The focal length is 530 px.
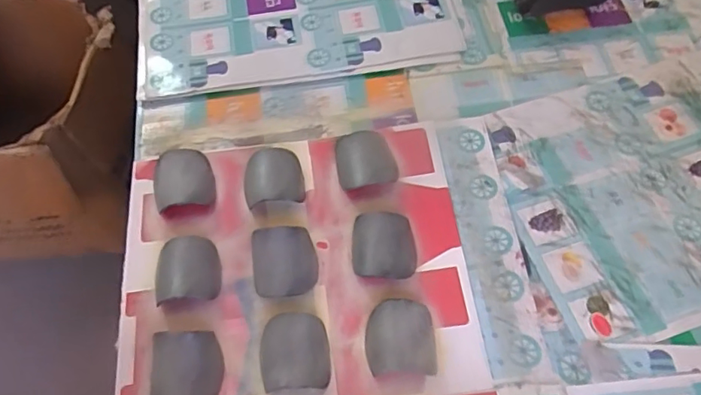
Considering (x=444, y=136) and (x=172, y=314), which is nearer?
(x=172, y=314)

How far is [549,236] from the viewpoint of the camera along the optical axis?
2.433 ft

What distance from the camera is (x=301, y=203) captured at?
0.749m

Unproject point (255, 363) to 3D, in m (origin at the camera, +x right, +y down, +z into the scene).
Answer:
(-0.119, 0.207, 0.658)

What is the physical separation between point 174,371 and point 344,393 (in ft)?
0.673

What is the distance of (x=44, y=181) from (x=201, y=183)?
1.941ft

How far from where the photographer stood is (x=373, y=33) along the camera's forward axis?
932 mm

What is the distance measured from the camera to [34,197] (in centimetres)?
117.8

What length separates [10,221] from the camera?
49.47 inches

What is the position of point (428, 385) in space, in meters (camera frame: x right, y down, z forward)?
(0.096, 0.233, 0.651)

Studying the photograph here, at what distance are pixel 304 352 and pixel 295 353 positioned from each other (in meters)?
0.012

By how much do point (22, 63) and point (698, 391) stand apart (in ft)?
5.212

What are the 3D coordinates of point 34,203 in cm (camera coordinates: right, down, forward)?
(-71.8, 1.4, 119.7)

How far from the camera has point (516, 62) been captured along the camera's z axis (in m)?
0.906

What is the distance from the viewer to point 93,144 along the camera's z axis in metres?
1.320

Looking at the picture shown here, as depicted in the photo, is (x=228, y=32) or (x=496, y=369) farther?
(x=228, y=32)

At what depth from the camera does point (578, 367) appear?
0.653 metres

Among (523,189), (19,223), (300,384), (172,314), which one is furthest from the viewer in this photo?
(19,223)

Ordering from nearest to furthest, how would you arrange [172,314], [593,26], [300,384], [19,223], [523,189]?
1. [300,384]
2. [172,314]
3. [523,189]
4. [593,26]
5. [19,223]

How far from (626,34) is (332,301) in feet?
2.304

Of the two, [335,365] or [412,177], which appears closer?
[335,365]

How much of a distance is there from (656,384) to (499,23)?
63.1 centimetres

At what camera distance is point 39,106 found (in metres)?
1.412
